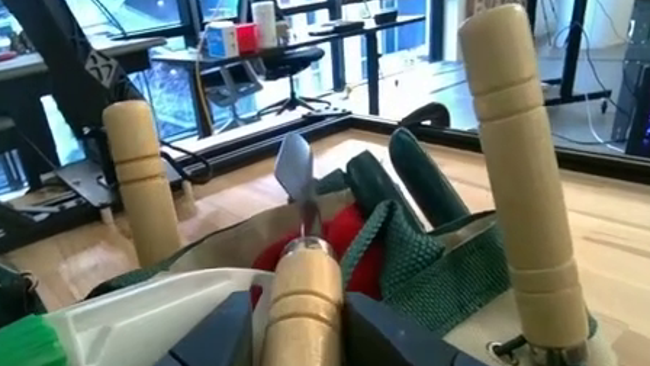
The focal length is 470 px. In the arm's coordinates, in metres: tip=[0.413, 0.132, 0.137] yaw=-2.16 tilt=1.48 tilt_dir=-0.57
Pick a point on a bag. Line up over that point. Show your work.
Bag: at (446, 285)
Where the gripper would land: (306, 308)
Error right in the picture ≈ 0.044 m
Error up in the picture ≈ 0.035 m
Picture right, in the arm's axes = (cos(yaw), sin(yaw)) = (cos(-2.16), sin(-2.16)) = (-0.556, -0.831)
Picture up, in the arm's axes = (-sin(yaw), cos(yaw)) = (0.831, -0.556)
Move = error right × picture right + error up × picture up = 0.044 × (-0.556, -0.831) + 0.035 × (0.831, -0.556) = (0.005, -0.056) m
Target = tip + move = (0.413, 0.132) + (0.005, -0.056) = (0.418, 0.076) m
Length of the move = √(0.005² + (-0.056)²) = 0.056 m
Lined up before the move (within 0.02 m)? 0.056 ≥ 0.02, so no
